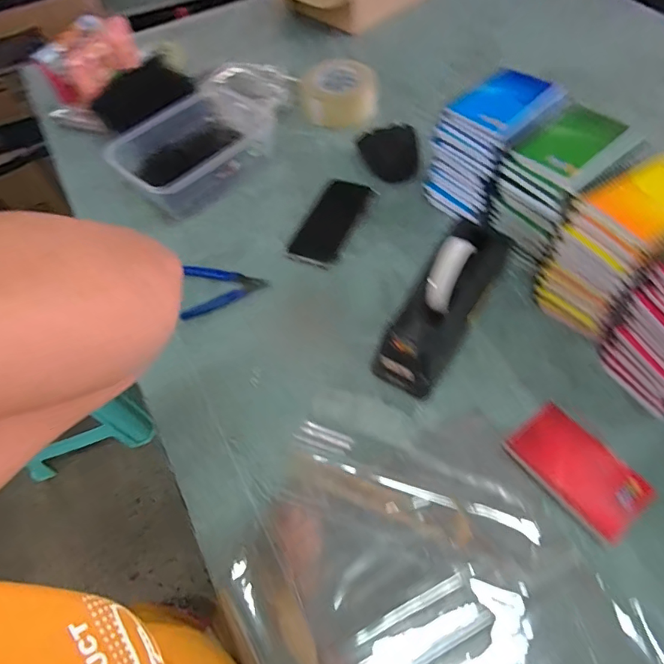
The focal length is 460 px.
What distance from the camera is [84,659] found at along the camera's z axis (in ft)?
0.683

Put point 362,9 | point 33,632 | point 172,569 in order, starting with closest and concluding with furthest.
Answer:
1. point 33,632
2. point 362,9
3. point 172,569

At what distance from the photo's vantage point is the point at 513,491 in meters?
0.452

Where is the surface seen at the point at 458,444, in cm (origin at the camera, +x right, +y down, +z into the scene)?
(13.6, 12.1, 48.7)

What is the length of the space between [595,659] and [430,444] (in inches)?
8.98

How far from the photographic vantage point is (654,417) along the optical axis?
496 mm

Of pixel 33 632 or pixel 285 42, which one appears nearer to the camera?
pixel 33 632

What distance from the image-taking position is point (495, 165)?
583mm

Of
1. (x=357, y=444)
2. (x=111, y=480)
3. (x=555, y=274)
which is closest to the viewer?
(x=357, y=444)

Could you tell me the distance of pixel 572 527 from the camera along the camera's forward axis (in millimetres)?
435

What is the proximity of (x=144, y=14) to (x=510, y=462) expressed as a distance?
168.2cm

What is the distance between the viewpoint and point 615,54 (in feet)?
3.377

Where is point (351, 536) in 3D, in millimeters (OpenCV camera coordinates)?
(20, 207, 457)

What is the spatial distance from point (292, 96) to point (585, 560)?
34.02 inches

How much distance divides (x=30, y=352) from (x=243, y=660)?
0.387 meters

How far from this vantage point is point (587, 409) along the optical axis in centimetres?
51.3

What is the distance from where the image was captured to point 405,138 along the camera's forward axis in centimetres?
76.3

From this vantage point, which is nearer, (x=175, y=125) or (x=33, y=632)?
(x=33, y=632)

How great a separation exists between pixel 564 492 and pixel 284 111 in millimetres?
794

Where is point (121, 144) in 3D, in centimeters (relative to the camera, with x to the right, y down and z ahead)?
(-32.4, -28.8, 73.7)

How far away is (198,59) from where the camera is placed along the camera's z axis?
1.082 m

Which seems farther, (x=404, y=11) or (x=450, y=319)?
(x=404, y=11)

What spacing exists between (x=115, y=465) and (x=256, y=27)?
4.104 feet
